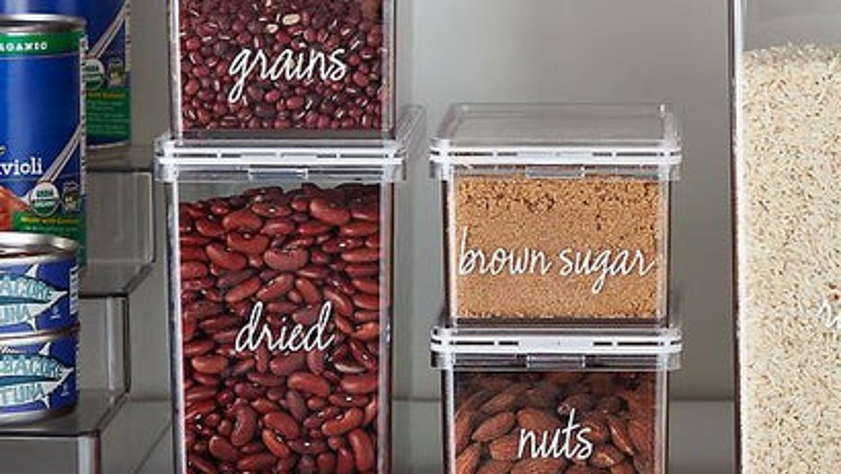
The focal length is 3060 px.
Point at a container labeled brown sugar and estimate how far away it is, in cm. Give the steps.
Pixel: (556, 212)
Edges: (446, 214), (669, 210)
Size in pixels = sqrt((669 - 446)^2 + (214 - 210)^2) = 223 px
Actual size: about 10.0 cm
Depth = focal length * actual size / size in pixels = 3060 * 10.0 / 223 = 137.2 cm
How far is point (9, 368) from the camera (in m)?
1.354
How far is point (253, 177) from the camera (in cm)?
137.5
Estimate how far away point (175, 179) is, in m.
1.376
